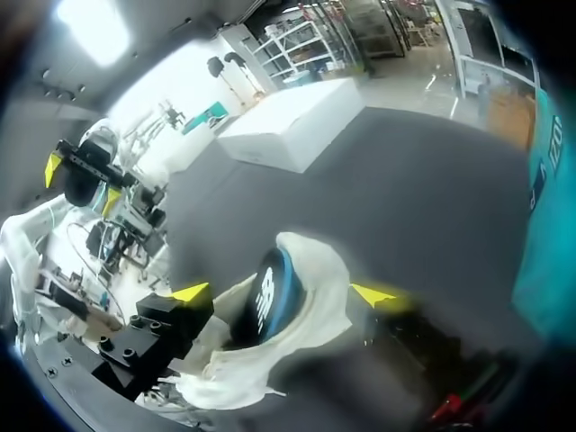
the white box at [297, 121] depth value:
32.7 centimeters
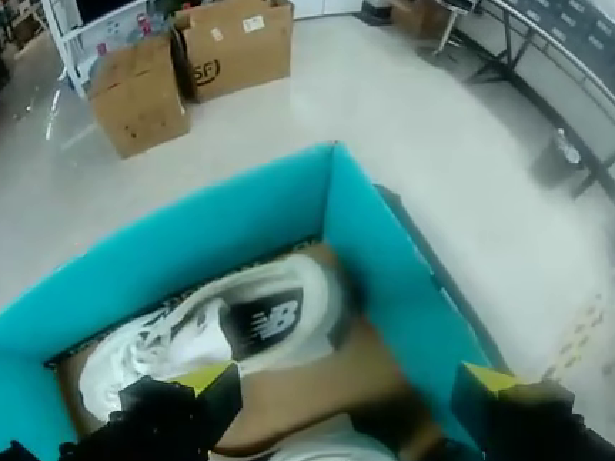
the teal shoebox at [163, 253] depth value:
21.8 centimeters
